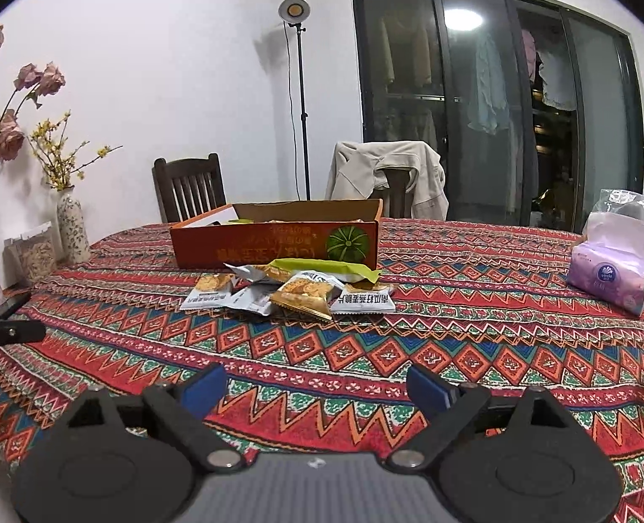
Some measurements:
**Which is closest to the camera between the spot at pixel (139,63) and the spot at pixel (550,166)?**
the spot at pixel (139,63)

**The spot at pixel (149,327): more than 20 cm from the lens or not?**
yes

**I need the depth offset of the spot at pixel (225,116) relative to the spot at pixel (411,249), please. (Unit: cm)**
92.9 cm

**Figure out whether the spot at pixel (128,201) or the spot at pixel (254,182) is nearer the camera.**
the spot at pixel (128,201)

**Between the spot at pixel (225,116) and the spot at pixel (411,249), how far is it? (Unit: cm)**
134.9 cm

